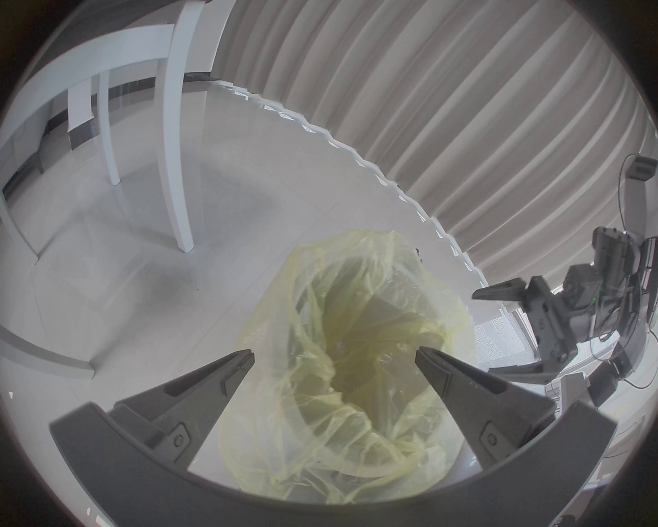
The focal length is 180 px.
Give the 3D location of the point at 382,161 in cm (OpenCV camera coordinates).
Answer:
(34.4, -67.0, 102.7)

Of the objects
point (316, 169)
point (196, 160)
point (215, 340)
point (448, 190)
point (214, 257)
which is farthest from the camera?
point (448, 190)

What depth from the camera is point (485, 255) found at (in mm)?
999

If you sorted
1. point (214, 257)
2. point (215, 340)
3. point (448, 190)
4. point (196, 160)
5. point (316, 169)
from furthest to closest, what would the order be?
point (448, 190) > point (316, 169) > point (196, 160) > point (214, 257) > point (215, 340)

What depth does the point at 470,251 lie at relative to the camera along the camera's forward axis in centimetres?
107.2

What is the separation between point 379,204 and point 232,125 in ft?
2.76

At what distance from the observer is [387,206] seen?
875 millimetres

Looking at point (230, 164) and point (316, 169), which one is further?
point (316, 169)

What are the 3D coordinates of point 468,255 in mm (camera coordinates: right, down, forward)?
(1013, -64, 1085)

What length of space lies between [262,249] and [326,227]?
23.0 cm

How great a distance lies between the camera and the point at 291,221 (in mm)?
515

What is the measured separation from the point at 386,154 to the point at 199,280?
1184 mm

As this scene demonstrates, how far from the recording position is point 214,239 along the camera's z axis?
371mm

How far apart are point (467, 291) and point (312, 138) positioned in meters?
1.32

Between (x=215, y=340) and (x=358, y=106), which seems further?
(x=358, y=106)

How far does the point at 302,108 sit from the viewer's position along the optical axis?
991 mm

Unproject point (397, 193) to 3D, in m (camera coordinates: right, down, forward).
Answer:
(0.443, -0.463, 1.064)

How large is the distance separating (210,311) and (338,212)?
522mm

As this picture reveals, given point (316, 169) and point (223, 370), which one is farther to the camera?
point (316, 169)

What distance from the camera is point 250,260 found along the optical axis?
39.3 centimetres

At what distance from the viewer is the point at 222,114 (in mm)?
687

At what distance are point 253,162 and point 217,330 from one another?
0.59 m

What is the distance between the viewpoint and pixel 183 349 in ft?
0.80
